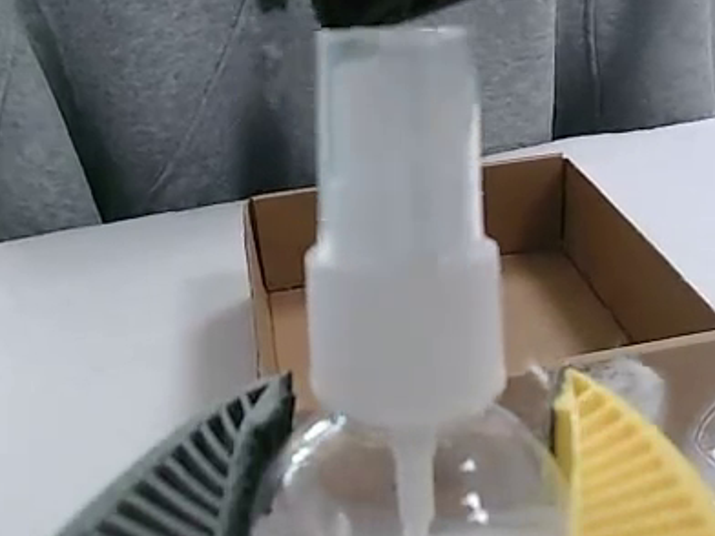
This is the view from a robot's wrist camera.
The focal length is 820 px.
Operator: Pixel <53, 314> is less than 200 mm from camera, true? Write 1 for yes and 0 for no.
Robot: 0
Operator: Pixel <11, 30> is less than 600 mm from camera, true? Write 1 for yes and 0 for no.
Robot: 1
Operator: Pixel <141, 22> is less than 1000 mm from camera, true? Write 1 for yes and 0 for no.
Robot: 1
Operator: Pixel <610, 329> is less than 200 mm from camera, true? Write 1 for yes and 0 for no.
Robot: 0
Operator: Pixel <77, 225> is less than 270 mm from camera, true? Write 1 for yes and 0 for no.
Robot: 0
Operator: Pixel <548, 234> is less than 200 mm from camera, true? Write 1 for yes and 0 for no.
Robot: 0
